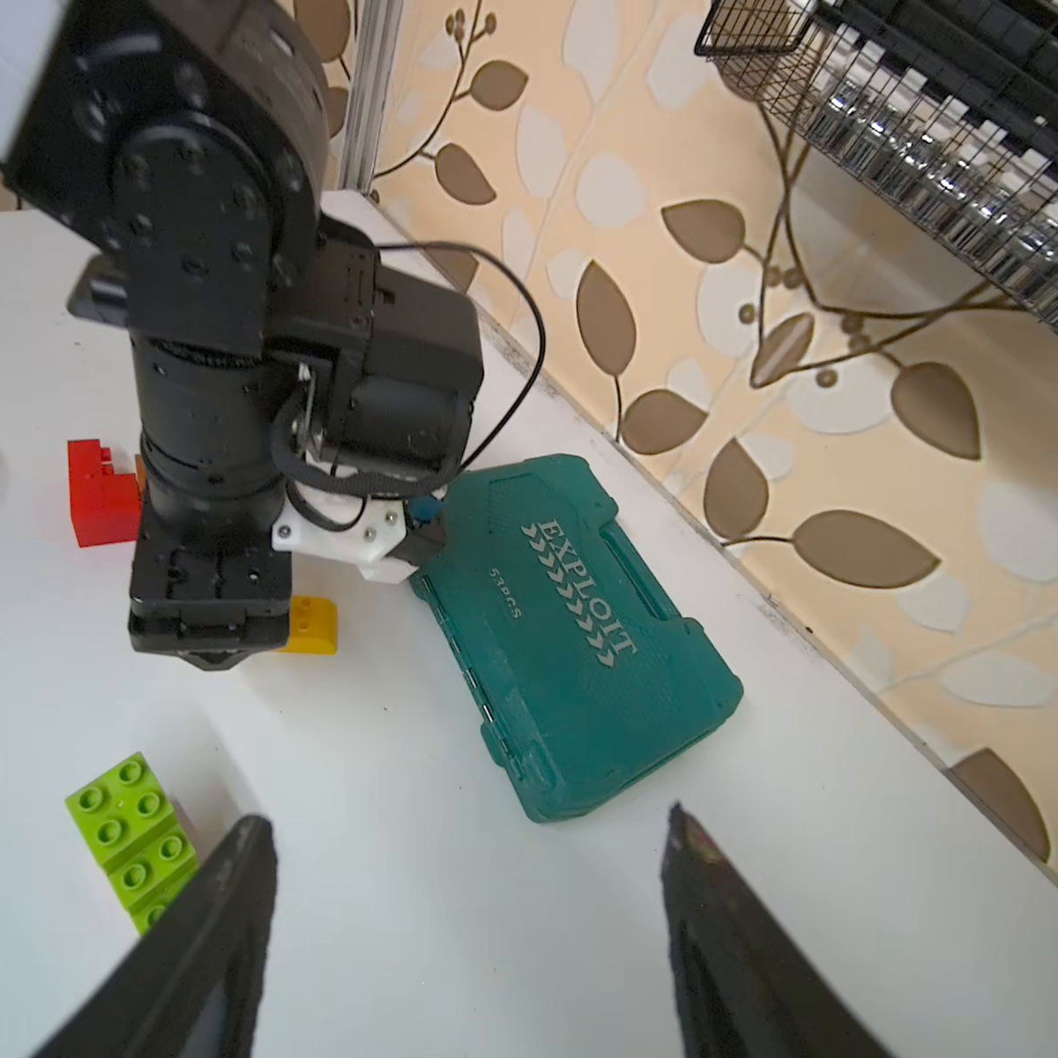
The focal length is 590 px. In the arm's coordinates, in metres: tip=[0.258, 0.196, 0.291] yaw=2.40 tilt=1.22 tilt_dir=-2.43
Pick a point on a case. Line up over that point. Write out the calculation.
Case: pixel (569, 641)
Spot straight below the gripper: (294, 1018)
Error right in the picture ~ 0.145 m
Error up in the picture ~ 0.198 m
Picture right, in the arm's axes = (cos(yaw), sin(yaw)) = (cos(2.40), sin(2.40)) = (-0.737, 0.675)
Picture up, in the arm's axes = (-sin(yaw), cos(yaw)) = (-0.675, -0.737)
Move = error right * picture right + error up * picture up = 0.145 * (-0.737, 0.675) + 0.198 * (-0.675, -0.737) = (-0.241, -0.048) m
Goal = tip + move = (0.258, 0.196) + (-0.241, -0.048) = (0.017, 0.148) m
Distance to move = sqrt((-0.241)**2 + (-0.048)**2) = 0.246 m
Lined up to begin with (within 0.02 m)? 0.246 >= 0.02, so no
